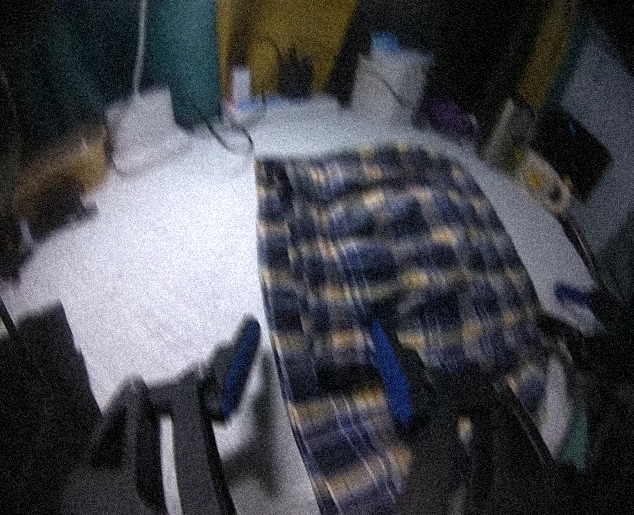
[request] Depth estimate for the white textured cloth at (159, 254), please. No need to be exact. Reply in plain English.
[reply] I'd estimate 16 cm.
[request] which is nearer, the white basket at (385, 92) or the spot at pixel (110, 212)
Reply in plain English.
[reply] Looks like the spot at pixel (110, 212).
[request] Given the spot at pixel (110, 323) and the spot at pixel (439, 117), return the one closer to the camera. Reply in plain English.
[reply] The spot at pixel (110, 323), by the look of it.
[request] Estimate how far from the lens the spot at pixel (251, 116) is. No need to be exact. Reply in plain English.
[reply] It's roughly 29 cm from the lens.
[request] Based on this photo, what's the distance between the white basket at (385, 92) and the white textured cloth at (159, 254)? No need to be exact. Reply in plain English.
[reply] approx 39 cm
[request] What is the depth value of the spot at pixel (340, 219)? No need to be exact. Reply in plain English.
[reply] Somewhere near 15 cm.
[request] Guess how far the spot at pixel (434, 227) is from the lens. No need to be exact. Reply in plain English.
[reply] It's 17 cm away.
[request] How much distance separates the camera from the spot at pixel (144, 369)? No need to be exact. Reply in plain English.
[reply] That's 11 cm.
